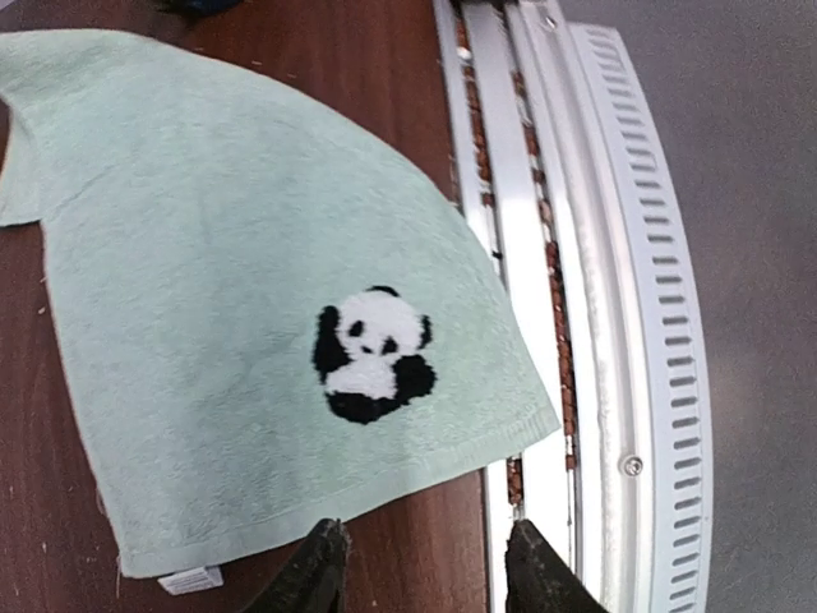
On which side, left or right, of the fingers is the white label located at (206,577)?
Left.
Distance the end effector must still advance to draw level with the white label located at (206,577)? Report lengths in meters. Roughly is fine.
0.05 m.
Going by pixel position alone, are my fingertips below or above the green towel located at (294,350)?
Below.
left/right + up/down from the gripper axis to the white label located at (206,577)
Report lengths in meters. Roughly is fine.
Left: 0.12 m / down: 0.12 m.
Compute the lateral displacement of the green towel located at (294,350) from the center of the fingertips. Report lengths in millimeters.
Left: 63 mm.
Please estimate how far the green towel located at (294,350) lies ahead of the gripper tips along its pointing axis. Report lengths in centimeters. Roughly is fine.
12 cm.
